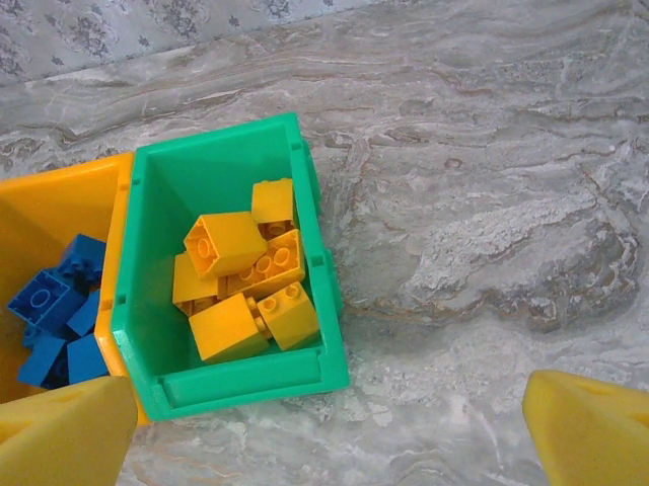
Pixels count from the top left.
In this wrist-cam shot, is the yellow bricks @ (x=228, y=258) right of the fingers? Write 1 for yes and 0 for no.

0

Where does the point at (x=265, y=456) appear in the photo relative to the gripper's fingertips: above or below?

below

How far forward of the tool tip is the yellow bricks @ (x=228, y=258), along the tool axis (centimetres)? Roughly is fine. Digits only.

15

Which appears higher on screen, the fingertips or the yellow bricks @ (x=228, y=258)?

the yellow bricks @ (x=228, y=258)

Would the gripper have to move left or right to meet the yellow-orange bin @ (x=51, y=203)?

left

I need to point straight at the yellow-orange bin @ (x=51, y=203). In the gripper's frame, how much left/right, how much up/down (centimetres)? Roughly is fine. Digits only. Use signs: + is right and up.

[-21, -3]

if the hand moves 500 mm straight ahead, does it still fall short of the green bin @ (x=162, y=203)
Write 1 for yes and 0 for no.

0

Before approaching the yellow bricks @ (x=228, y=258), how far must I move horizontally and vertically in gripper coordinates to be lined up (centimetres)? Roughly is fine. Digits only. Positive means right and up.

[-6, -4]

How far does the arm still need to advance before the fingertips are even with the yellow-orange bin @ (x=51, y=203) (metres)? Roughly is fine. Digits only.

0.22

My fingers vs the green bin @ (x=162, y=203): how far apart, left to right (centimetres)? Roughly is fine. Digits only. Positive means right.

-12

